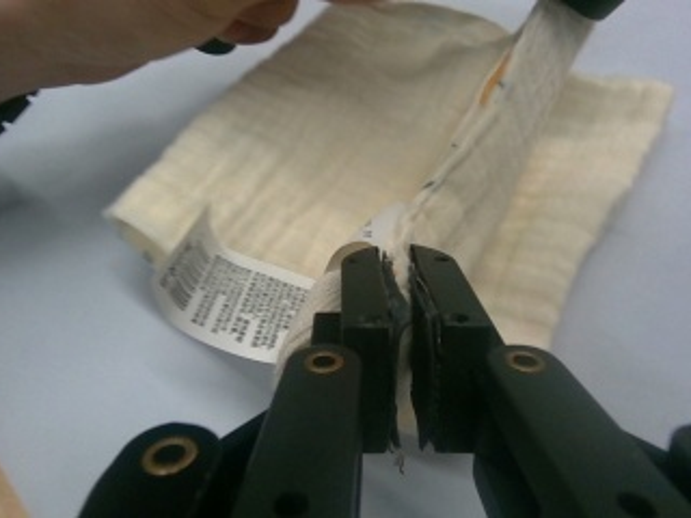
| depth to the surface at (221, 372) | 5.8 inches. |
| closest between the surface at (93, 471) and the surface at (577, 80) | The surface at (93, 471). |
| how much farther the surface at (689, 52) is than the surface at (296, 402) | 4.7 inches. |
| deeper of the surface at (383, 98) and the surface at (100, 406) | The surface at (383, 98). |
